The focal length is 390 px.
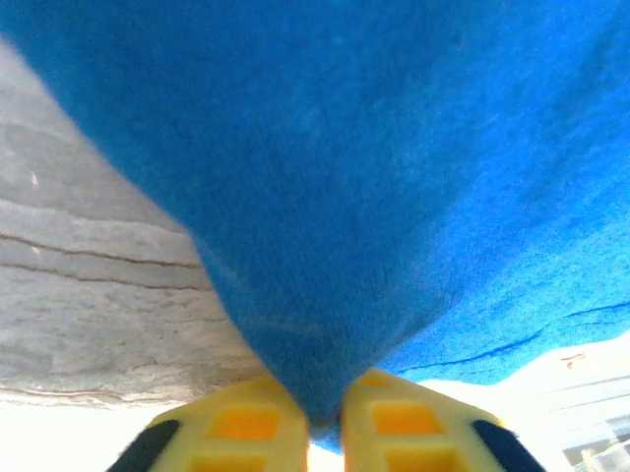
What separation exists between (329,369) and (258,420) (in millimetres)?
16

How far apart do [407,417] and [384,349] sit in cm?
1.5

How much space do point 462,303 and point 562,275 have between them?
2.6 centimetres

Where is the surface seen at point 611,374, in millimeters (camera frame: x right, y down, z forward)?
(128, 60, 167)

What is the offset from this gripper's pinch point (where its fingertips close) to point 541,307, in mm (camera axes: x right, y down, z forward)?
(55, -17, 5)

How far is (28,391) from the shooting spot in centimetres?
7.0

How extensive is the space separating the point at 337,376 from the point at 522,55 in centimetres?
6.2

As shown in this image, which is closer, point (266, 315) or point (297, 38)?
point (297, 38)

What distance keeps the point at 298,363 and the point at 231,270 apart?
1.04 inches

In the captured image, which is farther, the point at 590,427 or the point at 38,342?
the point at 590,427

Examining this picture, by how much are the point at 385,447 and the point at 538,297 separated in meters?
0.06

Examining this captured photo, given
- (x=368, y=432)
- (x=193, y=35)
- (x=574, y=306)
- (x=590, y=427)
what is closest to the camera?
(x=193, y=35)

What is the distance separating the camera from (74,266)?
2.04 inches

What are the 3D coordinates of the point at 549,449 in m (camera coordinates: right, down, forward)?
(0.169, 0.157, 0.281)

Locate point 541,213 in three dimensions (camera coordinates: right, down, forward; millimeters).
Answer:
(41, -4, 70)

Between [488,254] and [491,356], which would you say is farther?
[491,356]

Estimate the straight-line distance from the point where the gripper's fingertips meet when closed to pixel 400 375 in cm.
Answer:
2.3

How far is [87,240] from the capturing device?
0.162 ft

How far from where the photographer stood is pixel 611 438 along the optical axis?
31.0 cm

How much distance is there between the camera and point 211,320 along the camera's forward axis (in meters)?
0.07

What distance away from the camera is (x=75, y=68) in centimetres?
3.6

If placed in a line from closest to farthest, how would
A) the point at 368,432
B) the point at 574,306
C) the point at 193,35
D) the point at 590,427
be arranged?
the point at 193,35 → the point at 368,432 → the point at 574,306 → the point at 590,427

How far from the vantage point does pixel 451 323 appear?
0.303 feet

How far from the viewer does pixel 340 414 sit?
6.9 centimetres

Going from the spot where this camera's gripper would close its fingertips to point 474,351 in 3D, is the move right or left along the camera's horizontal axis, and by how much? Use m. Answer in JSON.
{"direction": "right", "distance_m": 0.041}

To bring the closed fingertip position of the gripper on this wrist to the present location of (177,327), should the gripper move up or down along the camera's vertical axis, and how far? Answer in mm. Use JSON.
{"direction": "up", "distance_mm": 19}

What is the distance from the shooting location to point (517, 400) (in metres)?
0.16
